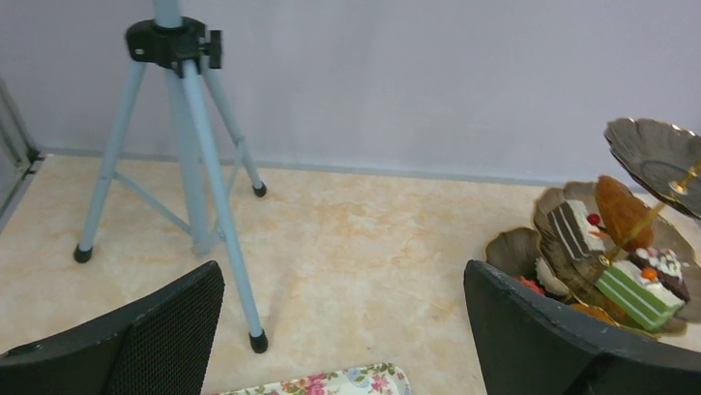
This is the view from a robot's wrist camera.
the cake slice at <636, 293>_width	4.2 centimeters
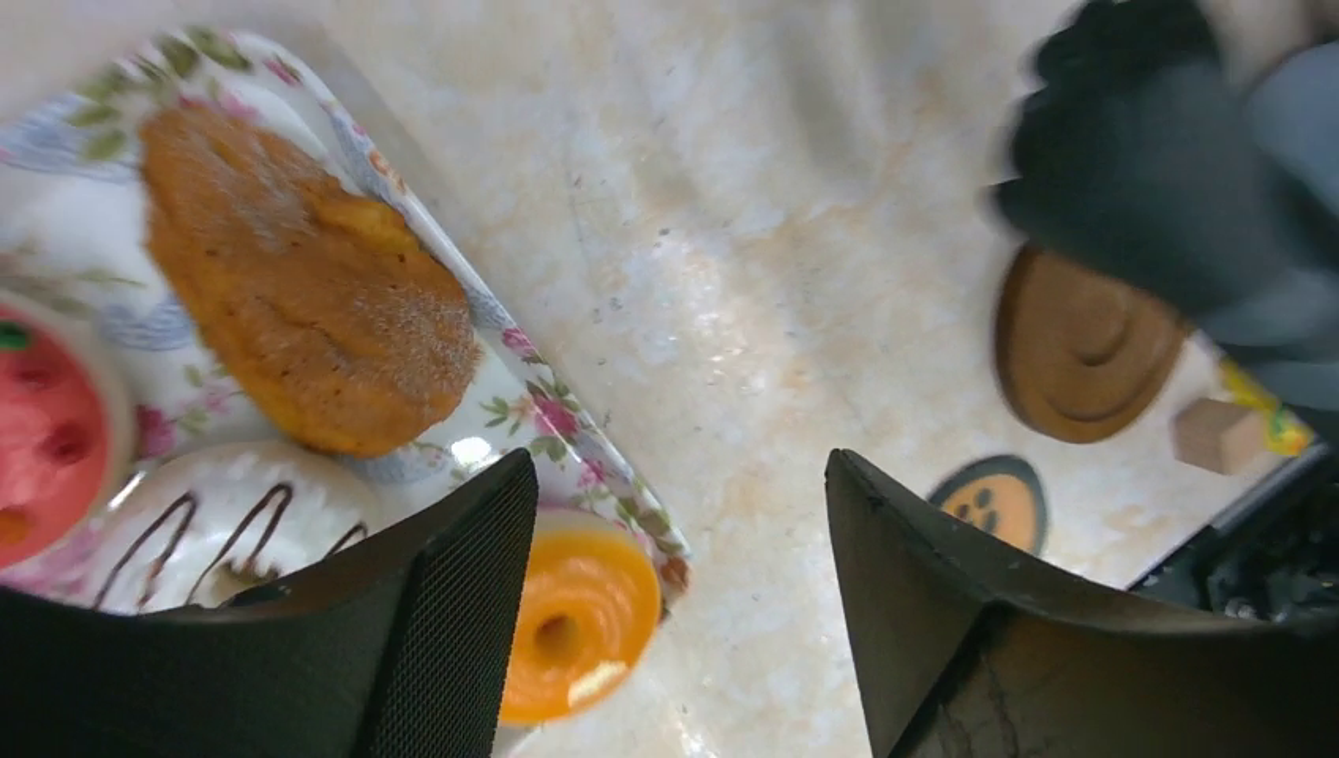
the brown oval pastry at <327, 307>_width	5.5 centimeters
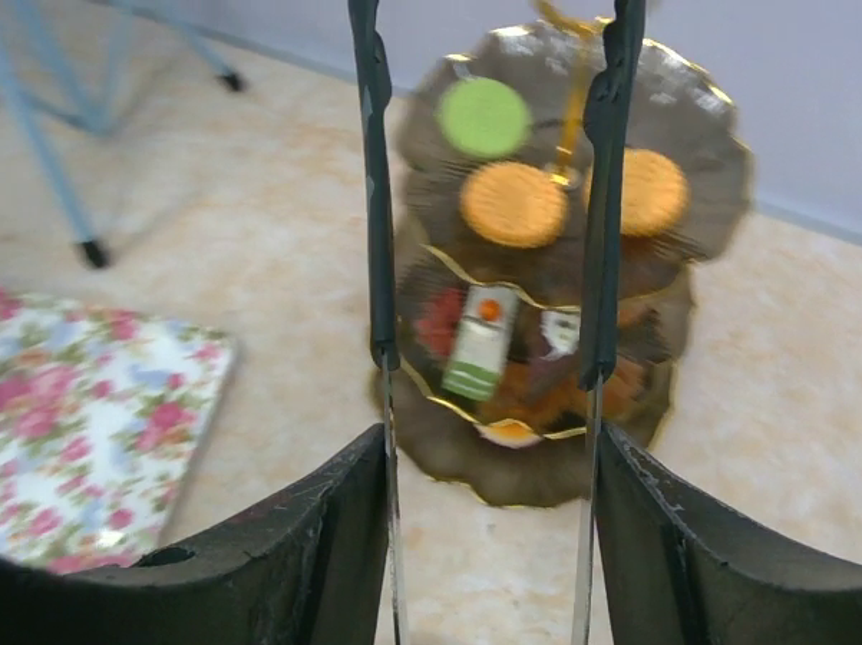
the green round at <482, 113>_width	4.8 centimeters
